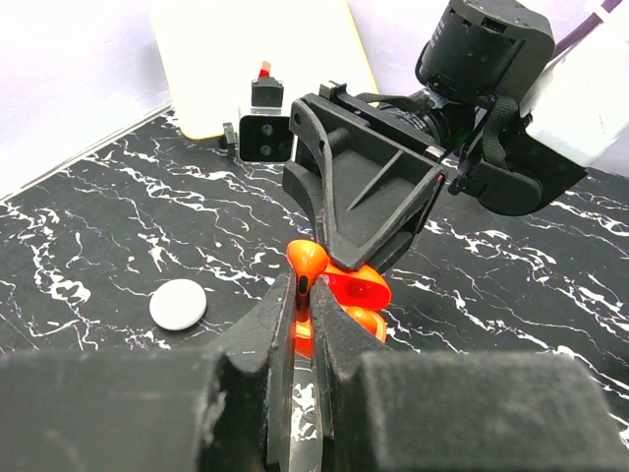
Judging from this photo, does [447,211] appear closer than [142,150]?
Yes

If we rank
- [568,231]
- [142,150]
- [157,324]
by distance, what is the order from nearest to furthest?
[157,324]
[568,231]
[142,150]

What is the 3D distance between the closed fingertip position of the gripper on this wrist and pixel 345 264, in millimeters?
31

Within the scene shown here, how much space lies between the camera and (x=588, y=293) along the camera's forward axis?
1.277 ft

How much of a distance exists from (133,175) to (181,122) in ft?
0.307

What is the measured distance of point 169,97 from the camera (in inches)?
24.91

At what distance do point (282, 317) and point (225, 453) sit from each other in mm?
59

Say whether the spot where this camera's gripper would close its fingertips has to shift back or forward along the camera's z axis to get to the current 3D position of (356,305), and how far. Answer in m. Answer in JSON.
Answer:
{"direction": "forward", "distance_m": 0.031}

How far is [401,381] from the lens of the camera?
0.032m

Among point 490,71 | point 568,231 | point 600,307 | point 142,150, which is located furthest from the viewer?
point 142,150

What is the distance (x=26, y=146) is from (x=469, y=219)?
21.94 inches

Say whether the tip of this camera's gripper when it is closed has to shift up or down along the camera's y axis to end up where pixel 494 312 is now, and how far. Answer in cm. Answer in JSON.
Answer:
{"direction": "down", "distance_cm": 5.2}

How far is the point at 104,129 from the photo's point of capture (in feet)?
1.831

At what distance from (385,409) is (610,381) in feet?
1.325

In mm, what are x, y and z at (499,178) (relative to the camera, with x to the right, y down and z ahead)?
(135, -42, 269)

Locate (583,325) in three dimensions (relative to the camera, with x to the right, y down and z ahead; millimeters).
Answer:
(263, 83, 362)

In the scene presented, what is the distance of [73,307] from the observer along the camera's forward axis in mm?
358

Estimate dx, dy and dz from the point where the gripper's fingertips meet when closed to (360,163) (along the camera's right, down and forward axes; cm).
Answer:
(3.2, -6.2, 7.4)

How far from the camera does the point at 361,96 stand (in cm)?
26.7

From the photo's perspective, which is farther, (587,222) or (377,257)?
(587,222)

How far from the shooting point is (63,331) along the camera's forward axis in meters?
0.340

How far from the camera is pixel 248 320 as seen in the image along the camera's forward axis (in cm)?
10.0

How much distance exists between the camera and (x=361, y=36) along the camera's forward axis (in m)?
0.659

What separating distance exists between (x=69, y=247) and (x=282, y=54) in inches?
15.26

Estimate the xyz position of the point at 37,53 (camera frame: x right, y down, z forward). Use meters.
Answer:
(-0.321, -0.220, 0.453)

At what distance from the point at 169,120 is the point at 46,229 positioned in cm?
25.1

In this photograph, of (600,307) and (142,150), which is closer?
(600,307)
